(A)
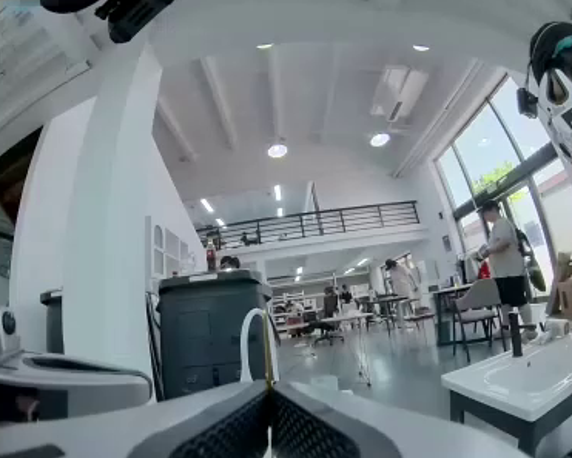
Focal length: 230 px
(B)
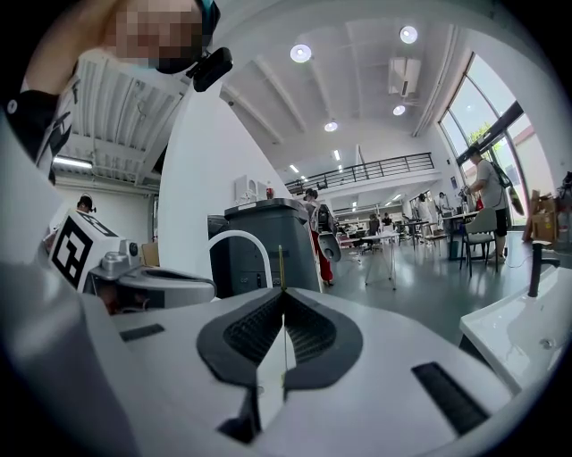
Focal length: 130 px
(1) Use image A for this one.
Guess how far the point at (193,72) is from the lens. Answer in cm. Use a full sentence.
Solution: By my estimate, the point at (193,72) is 419 cm from the camera.
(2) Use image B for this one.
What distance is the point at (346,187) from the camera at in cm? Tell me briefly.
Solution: The depth of the point at (346,187) is 499 cm.
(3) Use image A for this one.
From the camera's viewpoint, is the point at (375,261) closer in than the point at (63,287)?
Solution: no
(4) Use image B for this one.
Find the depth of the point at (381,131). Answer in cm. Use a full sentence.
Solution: Along the camera's viewing axis, the point at (381,131) is 405 cm out.
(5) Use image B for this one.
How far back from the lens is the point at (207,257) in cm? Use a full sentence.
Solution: The point at (207,257) has a depth from the camera of 70 cm.
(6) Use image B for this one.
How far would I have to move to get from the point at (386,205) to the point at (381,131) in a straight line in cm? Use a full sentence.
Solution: The real-world distance between the point at (386,205) and the point at (381,131) is approximately 303 cm.
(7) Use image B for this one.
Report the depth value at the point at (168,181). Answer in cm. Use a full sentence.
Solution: The camera sees the point at (168,181) at a depth of 55 cm.
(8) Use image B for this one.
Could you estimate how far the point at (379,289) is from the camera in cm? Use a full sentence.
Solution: The photo places the point at (379,289) at a depth of 138 cm.
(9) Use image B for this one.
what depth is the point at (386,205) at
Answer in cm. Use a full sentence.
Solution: Looking through the camera, the point at (386,205) is about 494 cm away.
